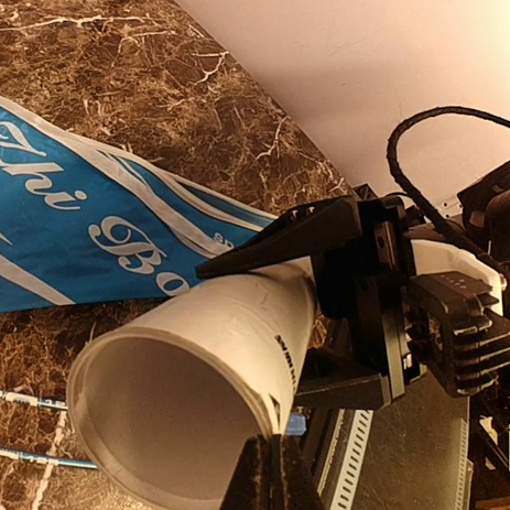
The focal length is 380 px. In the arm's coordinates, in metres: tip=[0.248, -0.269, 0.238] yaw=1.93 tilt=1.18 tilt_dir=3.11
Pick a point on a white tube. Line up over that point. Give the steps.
White tube: at (170, 392)
Spot straight below the gripper: (192, 456)
Gap right in the picture ≈ -0.008 m
Gap up in the picture ≈ 0.023 m
Picture right, in the arm's axes = (cos(yaw), sin(yaw)) = (cos(1.93), sin(1.93)) = (-0.352, 0.936)
Picture up, in the arm's axes = (-sin(yaw), cos(yaw)) = (-0.936, -0.352)
Move = gap right × picture right + gap up × picture up = -0.008 × (-0.352, 0.936) + 0.023 × (-0.936, -0.352) = (-0.019, -0.016) m
New position = tip + move = (0.248, -0.269) + (-0.019, -0.016) = (0.229, -0.285) m
Length of the move = √((-0.019)² + (-0.016)²) = 0.025 m
Lined up to begin with (within 0.02 m)? 0.025 ≥ 0.02, so no
